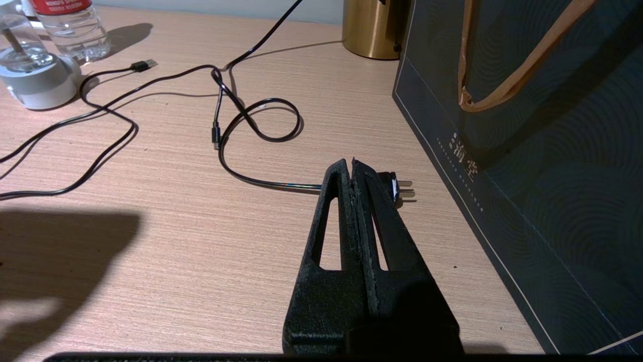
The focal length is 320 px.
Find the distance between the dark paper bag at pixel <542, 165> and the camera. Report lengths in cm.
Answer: 19.8 centimetres
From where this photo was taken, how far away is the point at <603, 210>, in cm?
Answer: 16.5 centimetres
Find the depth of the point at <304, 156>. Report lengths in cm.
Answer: 34.1 centimetres
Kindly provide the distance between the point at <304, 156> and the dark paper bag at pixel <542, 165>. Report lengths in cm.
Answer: 21.1 centimetres
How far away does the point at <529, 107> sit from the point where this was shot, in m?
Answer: 0.201 metres
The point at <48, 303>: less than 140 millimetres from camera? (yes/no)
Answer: no
